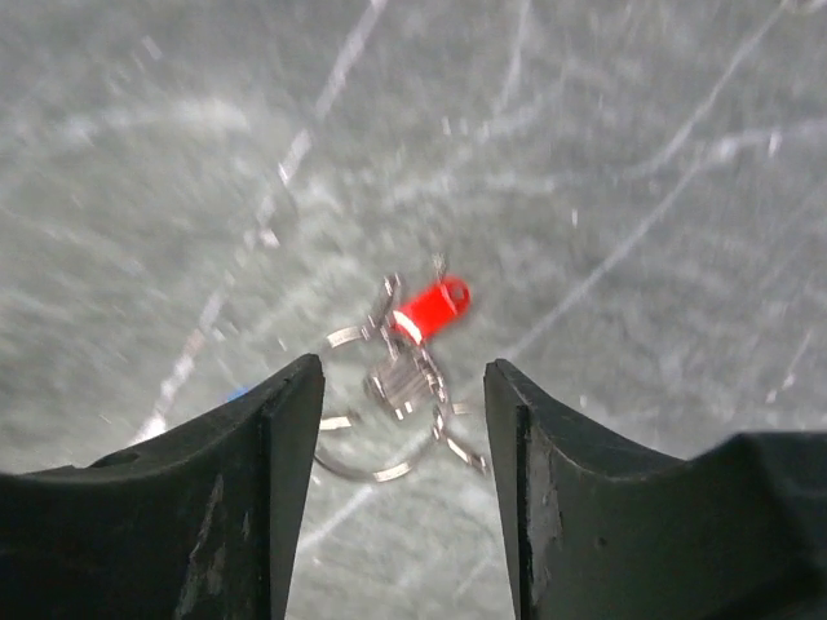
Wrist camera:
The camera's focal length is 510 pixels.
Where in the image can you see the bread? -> No bread in view, so I can't say.
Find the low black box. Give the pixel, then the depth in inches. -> No low black box in view, so I can't say.
